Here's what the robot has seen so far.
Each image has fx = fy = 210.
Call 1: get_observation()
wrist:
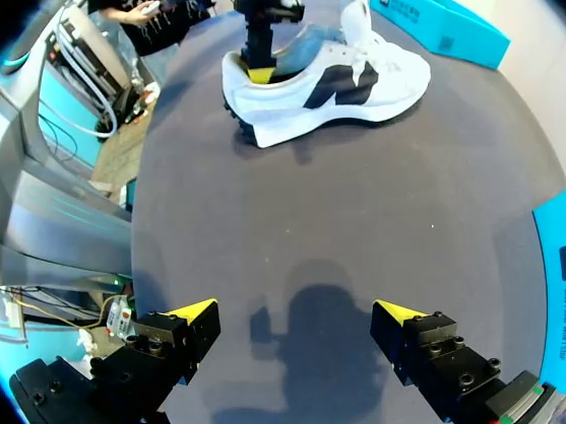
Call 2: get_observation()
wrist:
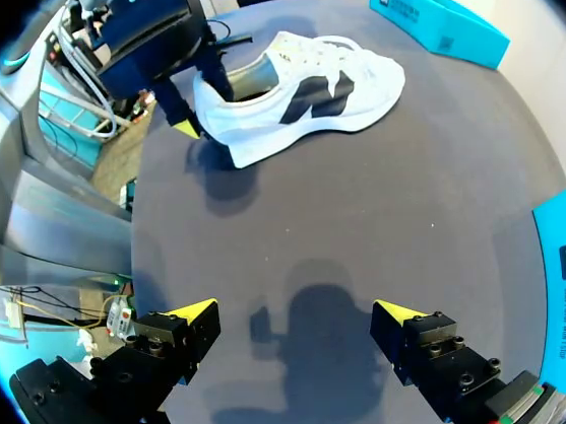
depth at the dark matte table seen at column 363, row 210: 0.22 m
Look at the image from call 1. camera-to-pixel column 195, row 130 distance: 0.31 m
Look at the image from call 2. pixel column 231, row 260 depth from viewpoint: 0.23 m
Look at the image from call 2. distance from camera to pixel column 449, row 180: 0.21 m
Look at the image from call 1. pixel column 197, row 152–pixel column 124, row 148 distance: 1.93 m
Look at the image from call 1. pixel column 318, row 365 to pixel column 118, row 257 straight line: 0.62 m
